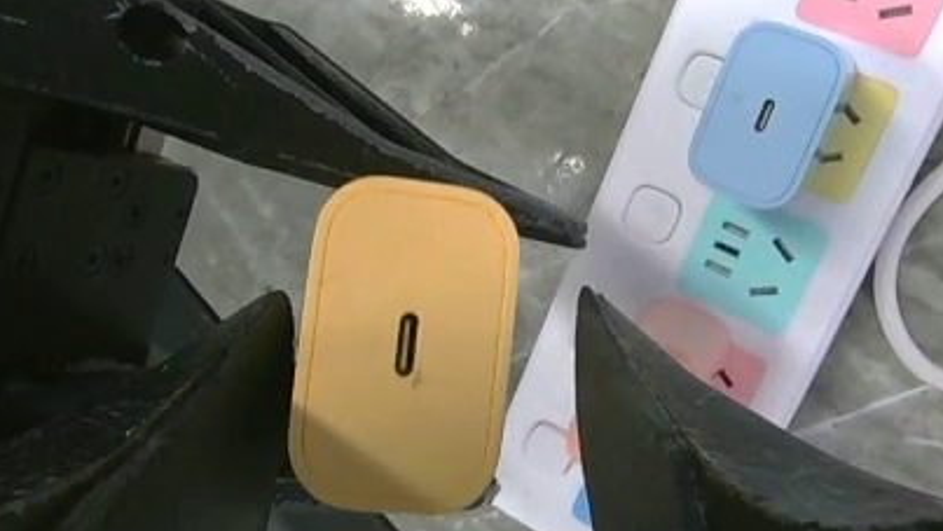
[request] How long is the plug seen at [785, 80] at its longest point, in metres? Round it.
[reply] 0.04 metres
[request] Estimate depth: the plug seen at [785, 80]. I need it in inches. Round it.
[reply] 8 inches
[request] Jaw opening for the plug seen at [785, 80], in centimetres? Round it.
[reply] 3 centimetres
